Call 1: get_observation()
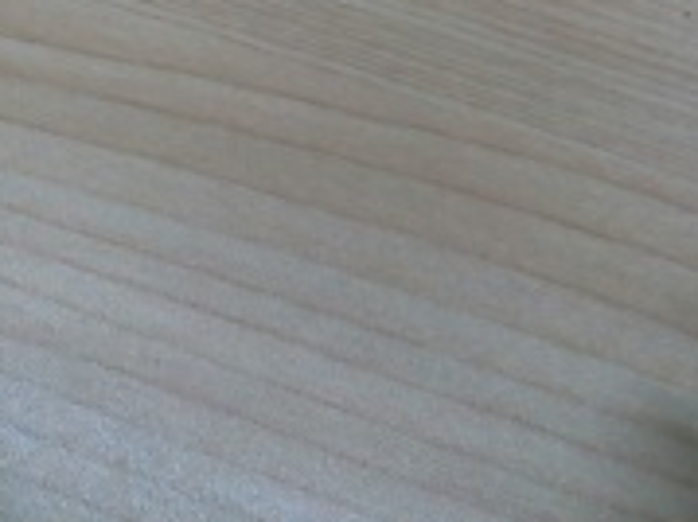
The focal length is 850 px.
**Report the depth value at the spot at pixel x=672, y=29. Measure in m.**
0.137

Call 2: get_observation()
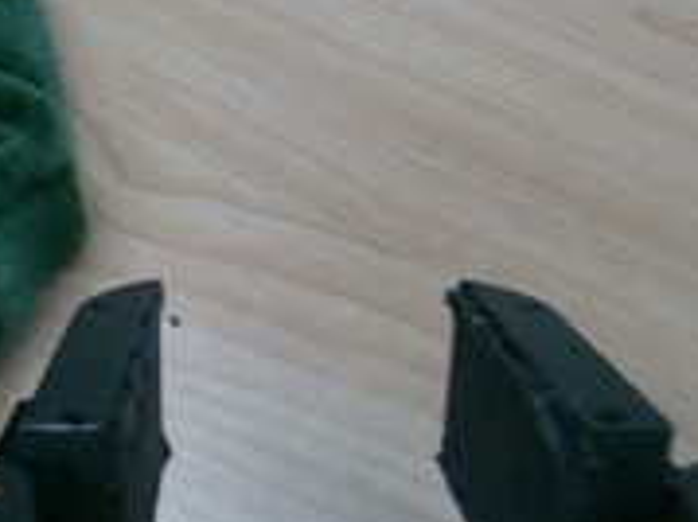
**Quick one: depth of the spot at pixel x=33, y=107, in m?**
0.170

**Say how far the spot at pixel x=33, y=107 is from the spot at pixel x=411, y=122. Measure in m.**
0.081

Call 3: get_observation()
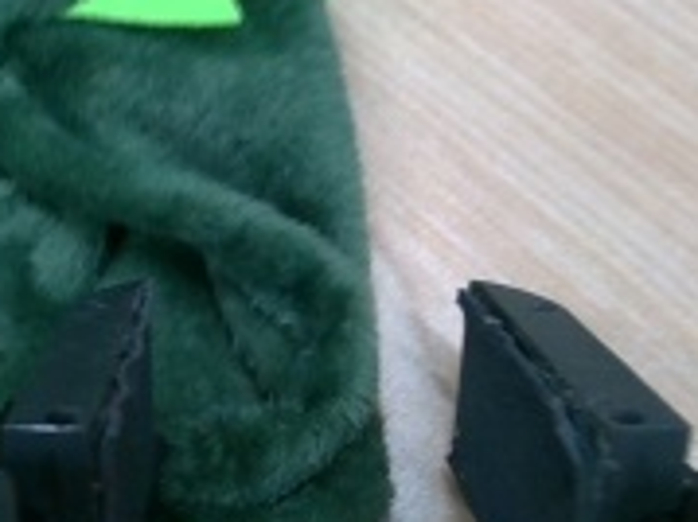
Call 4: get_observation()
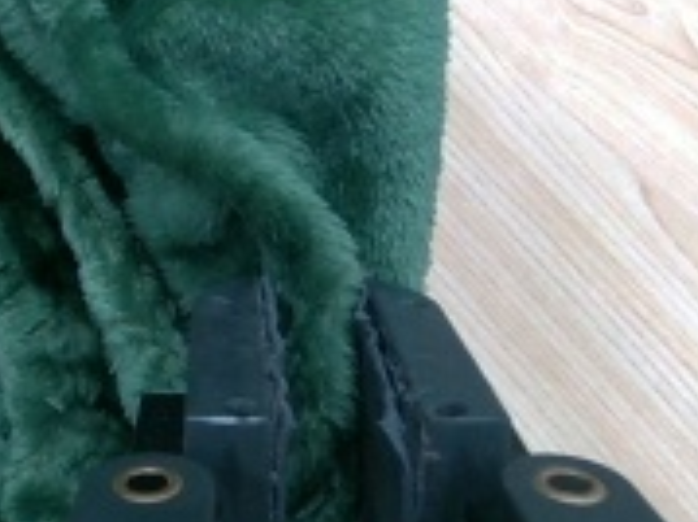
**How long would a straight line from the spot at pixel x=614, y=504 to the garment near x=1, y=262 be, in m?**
0.122

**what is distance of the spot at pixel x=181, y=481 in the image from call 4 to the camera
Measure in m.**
0.068

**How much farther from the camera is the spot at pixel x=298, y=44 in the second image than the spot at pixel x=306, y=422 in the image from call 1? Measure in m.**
0.103

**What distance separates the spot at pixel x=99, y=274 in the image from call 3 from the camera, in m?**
0.100

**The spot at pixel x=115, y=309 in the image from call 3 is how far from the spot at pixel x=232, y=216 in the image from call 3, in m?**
0.017

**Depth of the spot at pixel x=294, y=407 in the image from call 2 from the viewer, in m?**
0.149

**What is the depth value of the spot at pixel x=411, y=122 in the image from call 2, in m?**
0.190

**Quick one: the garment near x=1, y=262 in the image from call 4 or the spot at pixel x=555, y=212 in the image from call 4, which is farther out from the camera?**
spot at pixel x=555, y=212 in the image from call 4

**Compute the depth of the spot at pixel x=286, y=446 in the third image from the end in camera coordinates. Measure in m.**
0.144

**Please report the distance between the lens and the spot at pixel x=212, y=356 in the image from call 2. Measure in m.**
0.153

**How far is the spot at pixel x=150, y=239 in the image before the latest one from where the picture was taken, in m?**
0.101

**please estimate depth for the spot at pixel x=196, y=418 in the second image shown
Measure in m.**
0.146

